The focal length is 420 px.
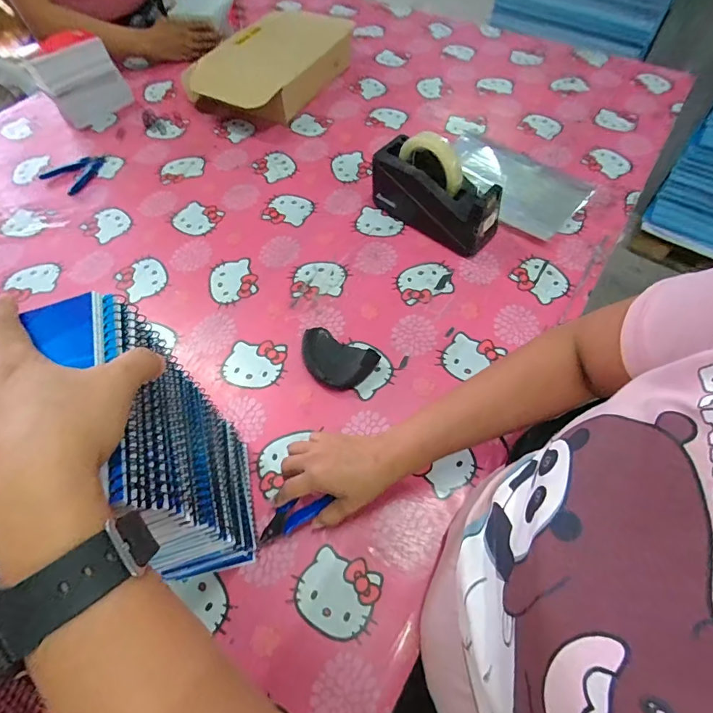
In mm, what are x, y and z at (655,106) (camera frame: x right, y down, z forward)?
(590, -492, 801)

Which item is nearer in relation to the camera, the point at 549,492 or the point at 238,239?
the point at 549,492

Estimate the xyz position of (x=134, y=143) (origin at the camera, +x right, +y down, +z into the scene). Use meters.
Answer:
(-0.437, -0.422, 0.834)

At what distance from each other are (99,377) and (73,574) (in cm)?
8.9

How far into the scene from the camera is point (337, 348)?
1.821 feet

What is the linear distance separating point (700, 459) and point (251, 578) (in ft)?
1.33

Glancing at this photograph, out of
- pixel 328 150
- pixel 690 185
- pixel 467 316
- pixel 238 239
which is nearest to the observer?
pixel 467 316

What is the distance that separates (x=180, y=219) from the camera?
28.25 inches

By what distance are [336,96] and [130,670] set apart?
100.1 centimetres

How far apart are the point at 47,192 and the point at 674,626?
99.7cm

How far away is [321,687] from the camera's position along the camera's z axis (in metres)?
0.39

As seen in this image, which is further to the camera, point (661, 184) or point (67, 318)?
point (661, 184)

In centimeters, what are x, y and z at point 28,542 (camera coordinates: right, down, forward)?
(-12.2, 6.9, 16.0)

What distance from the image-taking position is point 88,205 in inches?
29.22

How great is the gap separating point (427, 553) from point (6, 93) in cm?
250.1

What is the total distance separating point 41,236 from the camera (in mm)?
715

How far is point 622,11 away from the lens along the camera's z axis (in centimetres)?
138.3

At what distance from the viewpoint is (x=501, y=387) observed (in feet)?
1.29

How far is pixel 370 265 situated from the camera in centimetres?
64.7

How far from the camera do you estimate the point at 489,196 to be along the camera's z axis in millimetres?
582

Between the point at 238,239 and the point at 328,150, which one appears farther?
the point at 328,150

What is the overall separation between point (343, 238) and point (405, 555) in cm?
47.4

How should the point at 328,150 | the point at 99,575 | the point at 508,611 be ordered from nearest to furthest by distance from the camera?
1. the point at 99,575
2. the point at 508,611
3. the point at 328,150
